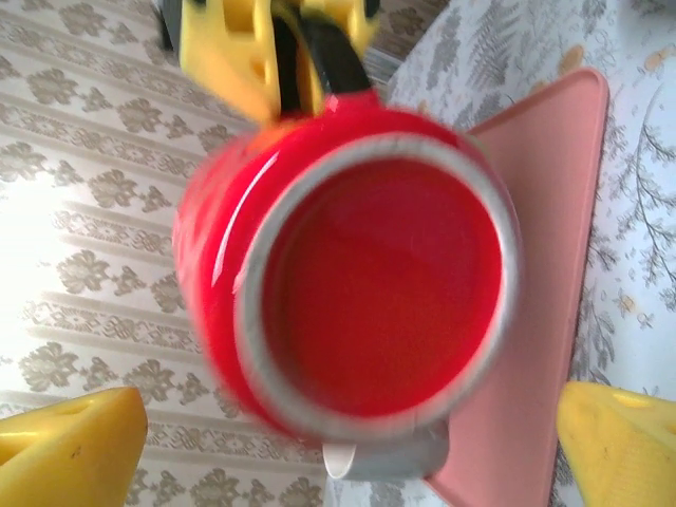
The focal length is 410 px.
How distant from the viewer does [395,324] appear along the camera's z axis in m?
0.097

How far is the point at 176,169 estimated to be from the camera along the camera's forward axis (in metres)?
0.708

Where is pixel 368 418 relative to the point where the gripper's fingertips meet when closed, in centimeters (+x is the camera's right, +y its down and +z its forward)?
(0.4, 0.4, 0.2)

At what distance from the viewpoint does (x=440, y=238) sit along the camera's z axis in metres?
0.097

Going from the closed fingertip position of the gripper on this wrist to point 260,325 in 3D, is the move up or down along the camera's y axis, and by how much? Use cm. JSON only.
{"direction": "up", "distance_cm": 2.1}

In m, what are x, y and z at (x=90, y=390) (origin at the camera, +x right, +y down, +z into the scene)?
(-0.365, 0.198, 0.592)

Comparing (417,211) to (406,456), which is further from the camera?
(406,456)

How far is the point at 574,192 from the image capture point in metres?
0.324

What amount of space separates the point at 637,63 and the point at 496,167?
0.146 metres

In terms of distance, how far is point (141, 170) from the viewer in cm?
68.7

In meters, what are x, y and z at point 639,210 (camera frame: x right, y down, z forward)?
(0.199, -0.029, 0.272)

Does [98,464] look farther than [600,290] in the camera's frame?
No

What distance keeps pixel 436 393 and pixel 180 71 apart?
2.660 ft

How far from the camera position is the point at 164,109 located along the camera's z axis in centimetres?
72.4

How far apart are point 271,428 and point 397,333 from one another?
3.5cm

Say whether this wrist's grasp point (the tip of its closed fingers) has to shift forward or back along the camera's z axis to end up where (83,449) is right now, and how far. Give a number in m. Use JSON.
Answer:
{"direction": "back", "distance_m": 0.019}

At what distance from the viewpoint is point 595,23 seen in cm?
35.2

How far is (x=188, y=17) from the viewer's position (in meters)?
0.111

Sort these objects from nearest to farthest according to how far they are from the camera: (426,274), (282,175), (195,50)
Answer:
(282,175) < (426,274) < (195,50)

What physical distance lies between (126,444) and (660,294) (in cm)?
28.8

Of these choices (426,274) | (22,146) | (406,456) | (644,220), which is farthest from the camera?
(22,146)

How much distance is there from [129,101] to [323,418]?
2.546 ft

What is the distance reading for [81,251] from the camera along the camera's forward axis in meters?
0.628

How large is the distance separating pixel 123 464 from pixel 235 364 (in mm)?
36

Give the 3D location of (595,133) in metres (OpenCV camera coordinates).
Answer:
(0.199, -0.094, 0.319)

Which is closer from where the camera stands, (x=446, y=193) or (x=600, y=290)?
(x=446, y=193)

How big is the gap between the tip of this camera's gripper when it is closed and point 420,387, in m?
0.020
